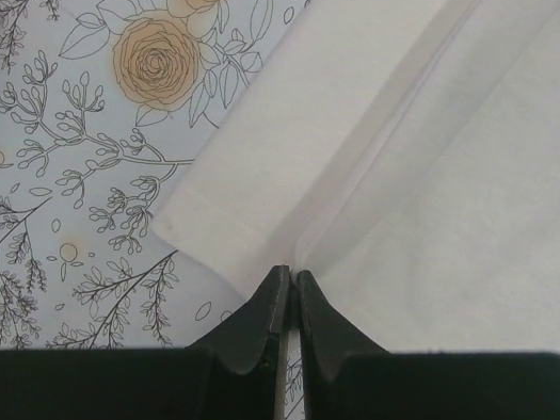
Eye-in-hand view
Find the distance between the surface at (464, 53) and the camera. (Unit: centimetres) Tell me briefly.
In camera coordinates, the surface at (464, 53) has a depth of 16 cm.
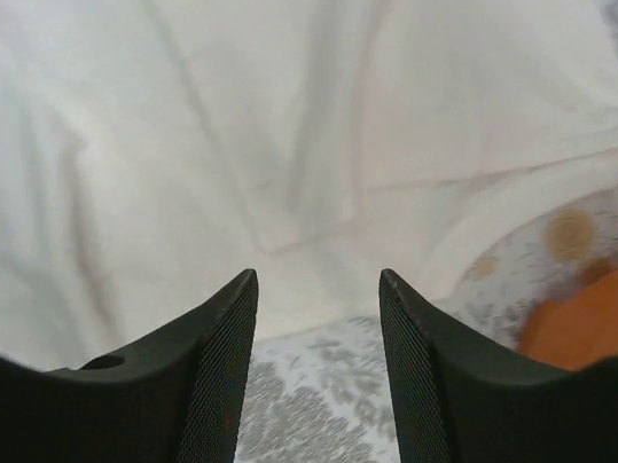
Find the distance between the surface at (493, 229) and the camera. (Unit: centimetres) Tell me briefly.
In camera coordinates, the surface at (493, 229) has a depth of 32 cm.
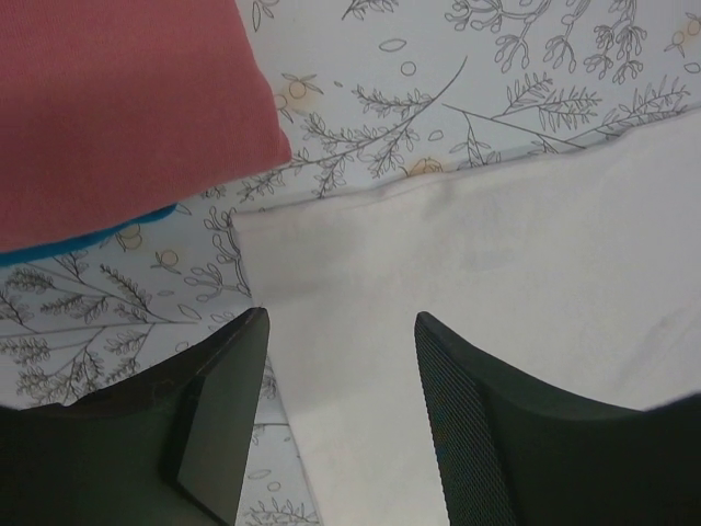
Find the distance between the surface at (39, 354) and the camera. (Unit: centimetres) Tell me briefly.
In camera coordinates, the surface at (39, 354) has a depth of 18 cm.
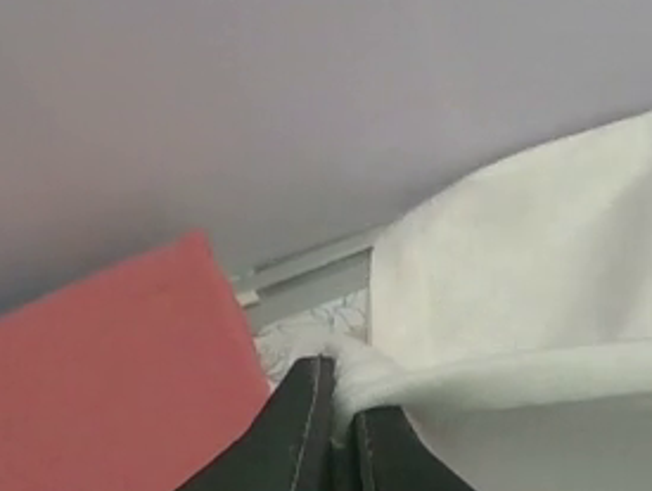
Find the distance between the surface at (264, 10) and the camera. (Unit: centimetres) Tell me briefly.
In camera coordinates, the surface at (264, 10) has a depth of 36 cm.
